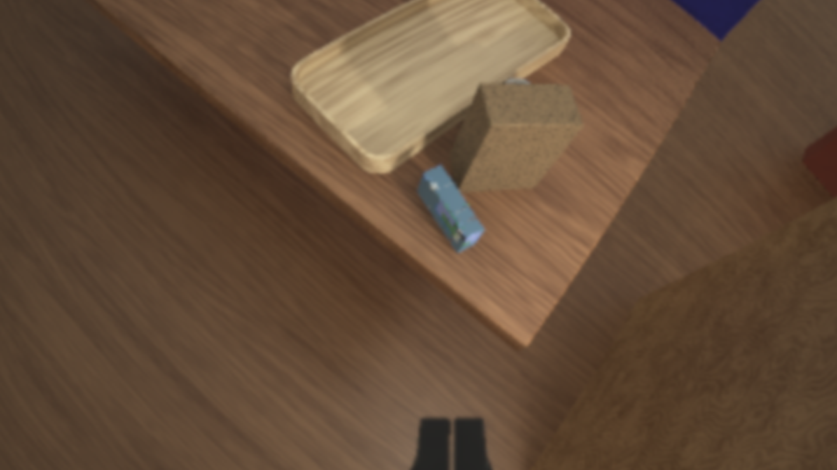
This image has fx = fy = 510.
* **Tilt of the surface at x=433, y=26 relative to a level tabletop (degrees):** 0
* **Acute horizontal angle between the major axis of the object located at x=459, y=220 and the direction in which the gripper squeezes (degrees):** 57
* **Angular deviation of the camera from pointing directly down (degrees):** 23
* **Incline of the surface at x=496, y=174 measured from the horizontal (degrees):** 90
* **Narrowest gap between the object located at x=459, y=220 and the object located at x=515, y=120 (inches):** 0.6
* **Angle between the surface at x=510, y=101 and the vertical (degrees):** 90
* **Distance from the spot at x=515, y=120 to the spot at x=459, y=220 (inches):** 4.0
